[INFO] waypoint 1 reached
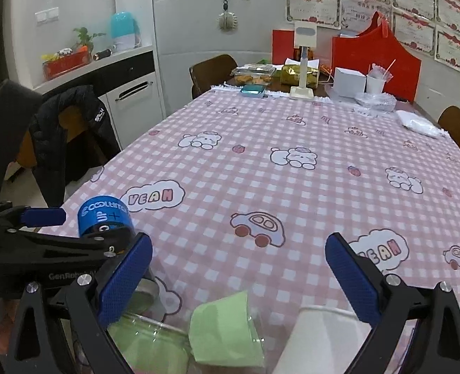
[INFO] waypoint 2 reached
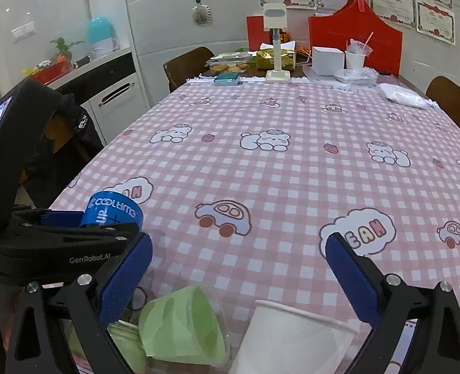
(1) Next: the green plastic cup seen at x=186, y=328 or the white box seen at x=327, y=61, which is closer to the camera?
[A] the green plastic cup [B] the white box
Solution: A
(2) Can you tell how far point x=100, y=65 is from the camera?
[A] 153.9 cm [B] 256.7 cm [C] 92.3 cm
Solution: C
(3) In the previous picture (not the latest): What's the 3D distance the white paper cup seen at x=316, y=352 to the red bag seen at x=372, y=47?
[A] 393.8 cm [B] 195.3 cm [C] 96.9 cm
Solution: C
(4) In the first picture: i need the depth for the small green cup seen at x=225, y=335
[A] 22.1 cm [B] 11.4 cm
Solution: B
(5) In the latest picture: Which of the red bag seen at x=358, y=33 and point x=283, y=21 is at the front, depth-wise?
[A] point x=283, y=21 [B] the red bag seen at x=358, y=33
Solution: A
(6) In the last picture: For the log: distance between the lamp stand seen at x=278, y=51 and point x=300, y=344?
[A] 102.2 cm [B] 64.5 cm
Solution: B
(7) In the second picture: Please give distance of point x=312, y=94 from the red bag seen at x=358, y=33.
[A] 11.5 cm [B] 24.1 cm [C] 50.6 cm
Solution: C
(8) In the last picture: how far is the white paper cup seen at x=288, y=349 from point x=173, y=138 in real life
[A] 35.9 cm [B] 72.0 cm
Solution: A
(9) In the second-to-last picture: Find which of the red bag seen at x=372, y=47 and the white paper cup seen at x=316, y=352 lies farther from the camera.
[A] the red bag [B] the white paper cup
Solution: A
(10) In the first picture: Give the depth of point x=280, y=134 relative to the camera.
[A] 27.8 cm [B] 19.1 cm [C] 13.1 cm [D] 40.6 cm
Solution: D
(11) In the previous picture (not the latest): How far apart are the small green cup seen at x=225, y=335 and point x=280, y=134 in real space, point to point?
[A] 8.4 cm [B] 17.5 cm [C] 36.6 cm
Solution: C
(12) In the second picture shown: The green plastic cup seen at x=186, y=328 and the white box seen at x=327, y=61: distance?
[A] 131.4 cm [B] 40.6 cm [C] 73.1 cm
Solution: C
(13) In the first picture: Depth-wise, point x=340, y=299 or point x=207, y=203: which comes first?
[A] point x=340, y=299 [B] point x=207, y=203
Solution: A
